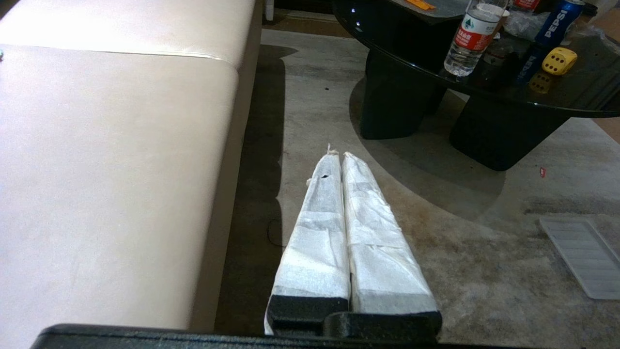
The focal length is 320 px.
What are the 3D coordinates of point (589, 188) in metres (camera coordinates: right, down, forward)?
(1.046, 0.028, 1.157)

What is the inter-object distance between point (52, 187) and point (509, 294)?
98.4 cm

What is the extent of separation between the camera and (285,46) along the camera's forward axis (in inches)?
64.37

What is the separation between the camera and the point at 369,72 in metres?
0.98

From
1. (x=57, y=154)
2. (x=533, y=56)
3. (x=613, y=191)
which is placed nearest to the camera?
(x=57, y=154)

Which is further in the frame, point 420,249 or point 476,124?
point 476,124

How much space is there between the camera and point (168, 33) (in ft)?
2.21

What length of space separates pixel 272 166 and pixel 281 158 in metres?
0.05

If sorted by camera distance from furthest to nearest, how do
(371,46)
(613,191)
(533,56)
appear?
(613,191), (533,56), (371,46)

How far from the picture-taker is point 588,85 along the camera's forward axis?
0.75 meters

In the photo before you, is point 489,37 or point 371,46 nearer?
point 489,37

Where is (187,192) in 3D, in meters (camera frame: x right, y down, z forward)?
(-0.149, 0.014, 0.383)

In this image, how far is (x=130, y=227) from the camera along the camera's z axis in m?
0.33

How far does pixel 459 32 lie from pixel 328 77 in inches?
34.33

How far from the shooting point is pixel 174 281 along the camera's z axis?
310 millimetres

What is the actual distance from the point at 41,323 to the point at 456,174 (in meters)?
1.15

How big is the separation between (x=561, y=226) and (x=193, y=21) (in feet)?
4.04

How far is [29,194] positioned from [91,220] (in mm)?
80

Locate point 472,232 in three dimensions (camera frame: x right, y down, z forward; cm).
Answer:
(49.5, 15.6, 94.4)

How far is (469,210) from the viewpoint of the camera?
39.53 inches

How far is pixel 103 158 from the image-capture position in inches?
15.32

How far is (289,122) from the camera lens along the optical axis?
1.20 metres

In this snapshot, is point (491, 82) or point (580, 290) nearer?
point (491, 82)
